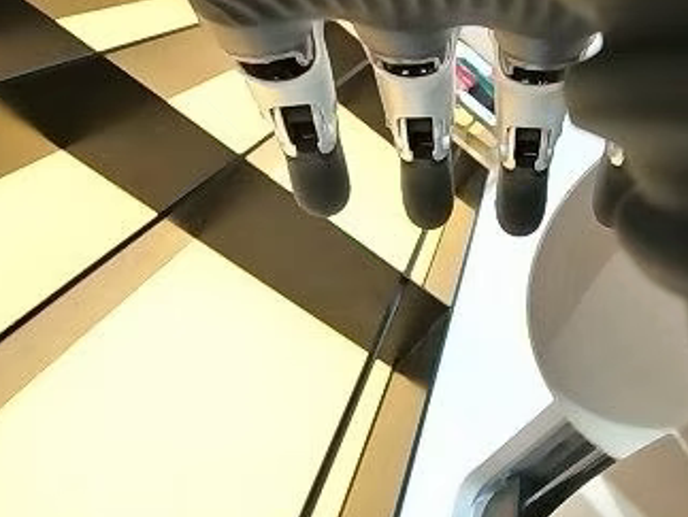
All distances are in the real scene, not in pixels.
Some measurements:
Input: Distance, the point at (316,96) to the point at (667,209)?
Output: Around 11 centimeters.
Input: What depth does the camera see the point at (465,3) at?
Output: It's about 9 centimeters away.
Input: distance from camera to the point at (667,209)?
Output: It's about 6 centimeters away.
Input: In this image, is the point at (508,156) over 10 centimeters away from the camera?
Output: yes
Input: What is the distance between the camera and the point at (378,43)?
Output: I'd say 15 centimeters.
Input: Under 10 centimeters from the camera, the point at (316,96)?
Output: no
